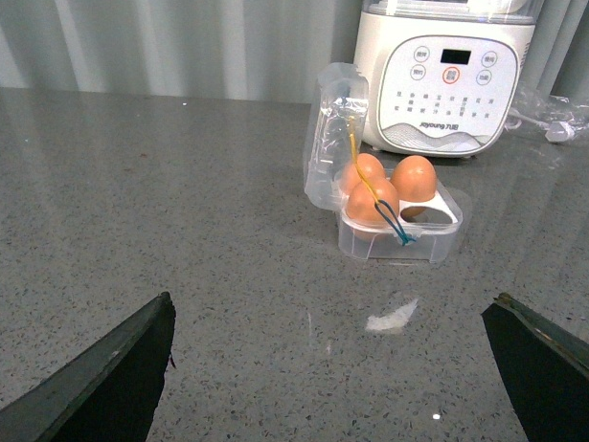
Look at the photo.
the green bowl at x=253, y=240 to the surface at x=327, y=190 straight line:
not in the image
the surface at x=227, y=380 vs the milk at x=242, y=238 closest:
not found
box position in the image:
x=401, y=246
